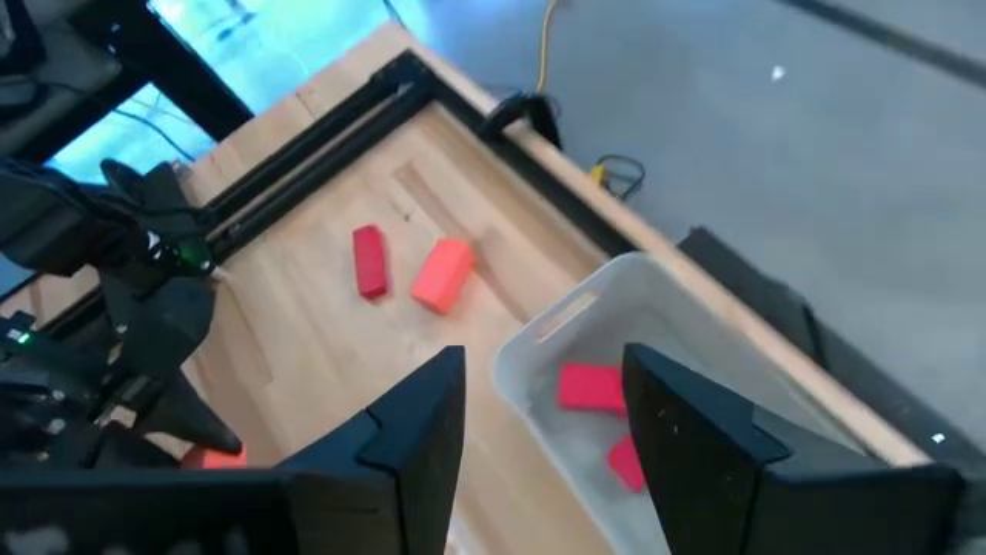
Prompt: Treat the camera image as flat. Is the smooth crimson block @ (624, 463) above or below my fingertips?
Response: below

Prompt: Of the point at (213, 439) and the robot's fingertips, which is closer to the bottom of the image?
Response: the point at (213, 439)

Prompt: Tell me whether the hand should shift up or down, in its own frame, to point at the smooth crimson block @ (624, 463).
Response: down

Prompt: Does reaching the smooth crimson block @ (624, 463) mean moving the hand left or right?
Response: right

